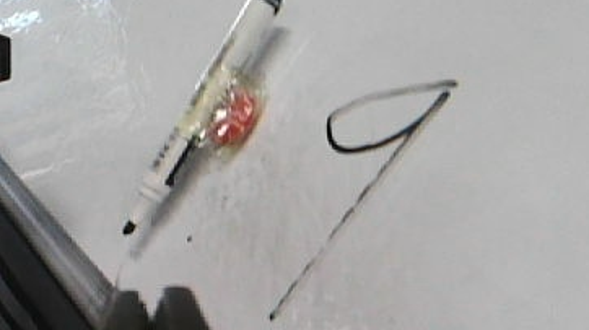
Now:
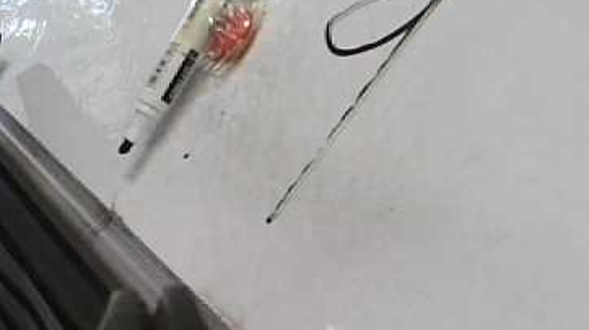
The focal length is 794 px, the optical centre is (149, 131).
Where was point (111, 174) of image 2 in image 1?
[115, 251]
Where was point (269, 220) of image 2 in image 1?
[271, 317]
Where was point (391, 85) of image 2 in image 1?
[390, 190]
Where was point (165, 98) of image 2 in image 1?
[168, 182]
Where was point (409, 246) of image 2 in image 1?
out of view
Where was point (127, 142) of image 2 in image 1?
[131, 224]
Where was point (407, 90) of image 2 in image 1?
[406, 198]
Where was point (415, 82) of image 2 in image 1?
[414, 190]
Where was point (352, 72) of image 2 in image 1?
[352, 171]
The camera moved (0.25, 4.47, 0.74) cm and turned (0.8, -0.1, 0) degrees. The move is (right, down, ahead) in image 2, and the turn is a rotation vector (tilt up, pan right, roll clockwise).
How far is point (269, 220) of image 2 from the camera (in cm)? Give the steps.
Match in image 1: (271, 317)
Lens distortion: small
Corrected for the turn = (271, 317) rotated by (-0.8, 0.1, 0) degrees = (273, 329)
Disparity in y = 329 - 220 = 109 px
Pixels from centre = 329 - 131 = 198 px
Depth = (focal length * move down - pixels from centre * move ahead) / disparity = (794 * 4.47 - 198 * 0.74) / 109 = (3549.18 - 146.52) / 109 = 3402.66 / 109 = 31.2 cm
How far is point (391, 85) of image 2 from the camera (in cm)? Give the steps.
Match in image 1: (390, 190)
Lens distortion: small
Corrected for the turn = (390, 190) rotated by (-0.8, 0.1, 0) degrees = (392, 201)
Disparity in y = 201 - 85 = 116 px
Pixels from centre = 201 - 131 = 70 px
Depth = (focal length * move down - pixels from centre * move ahead) / disparity = (794 * 4.47 - 70 * 0.74) / 116 = (3549.18 - 51.8) / 116 = 3497.38 / 116 = 30.1 cm
